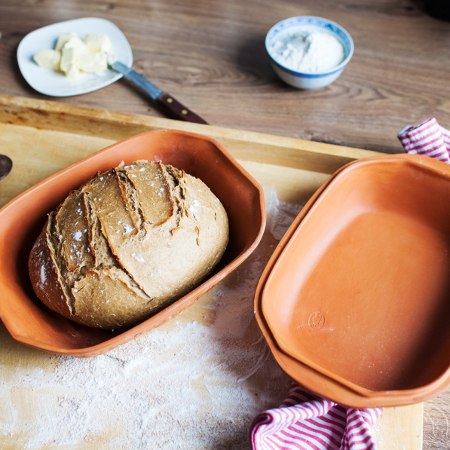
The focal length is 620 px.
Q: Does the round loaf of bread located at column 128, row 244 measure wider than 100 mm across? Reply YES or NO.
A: YES.
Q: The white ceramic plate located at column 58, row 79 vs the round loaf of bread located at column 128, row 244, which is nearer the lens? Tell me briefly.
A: The round loaf of bread, it seems.
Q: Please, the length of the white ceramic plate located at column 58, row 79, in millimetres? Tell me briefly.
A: around 168 mm
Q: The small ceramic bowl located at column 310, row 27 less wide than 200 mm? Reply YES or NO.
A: YES.
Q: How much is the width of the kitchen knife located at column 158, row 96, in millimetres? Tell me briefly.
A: I'd put it at 17 mm.
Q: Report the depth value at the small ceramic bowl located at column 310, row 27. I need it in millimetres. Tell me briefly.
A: 912 mm, roughly.
